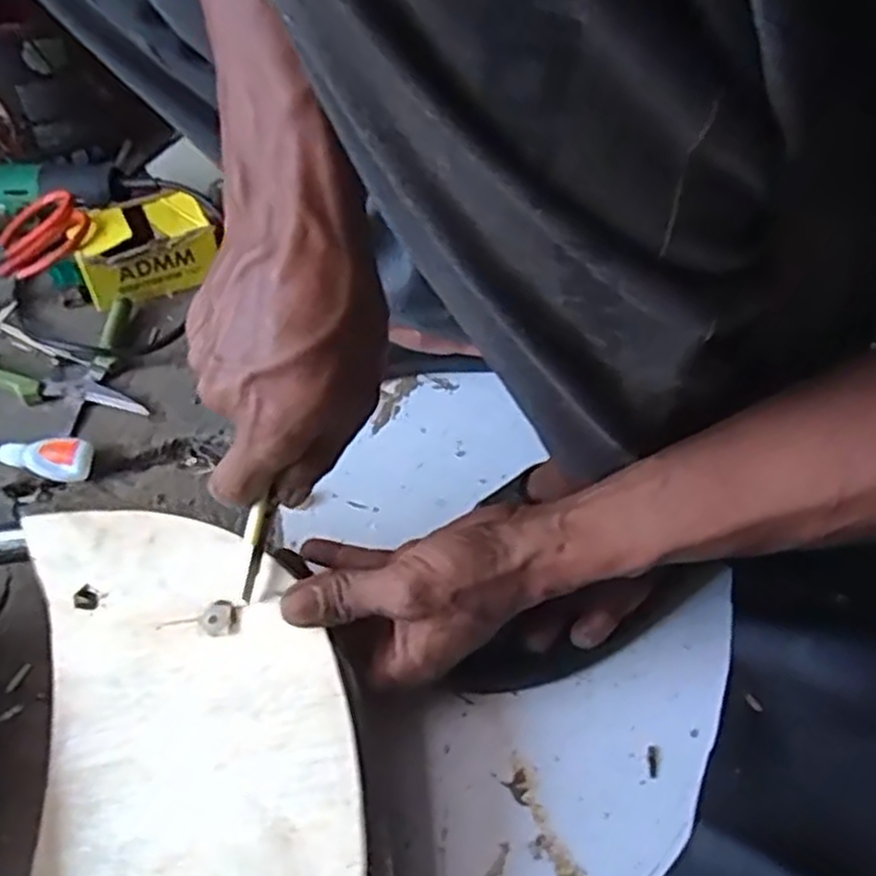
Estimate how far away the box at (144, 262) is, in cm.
72.3
